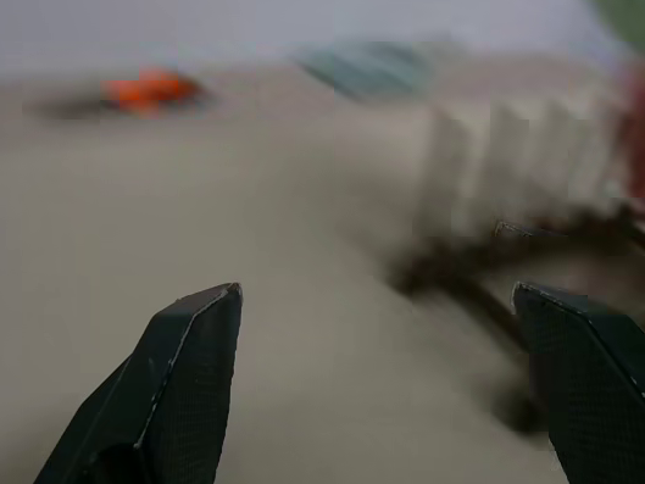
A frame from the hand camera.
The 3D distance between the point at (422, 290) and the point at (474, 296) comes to 3 cm.
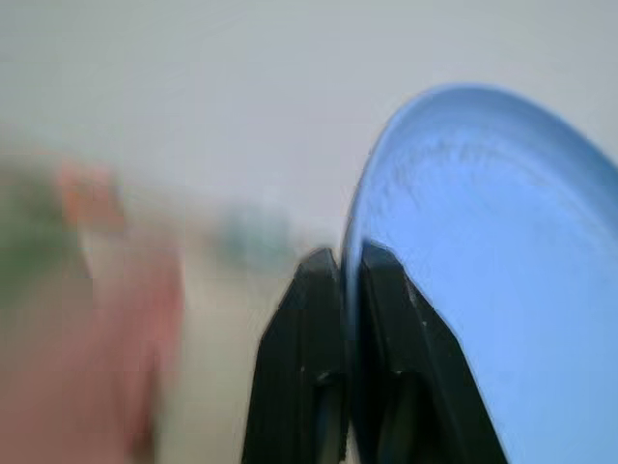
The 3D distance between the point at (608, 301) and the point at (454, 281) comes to 9 cm.
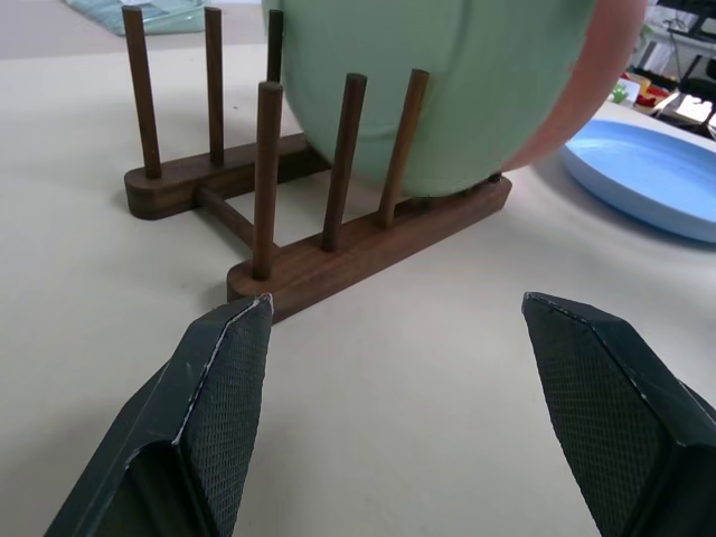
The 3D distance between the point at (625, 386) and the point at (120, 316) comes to 18 cm.
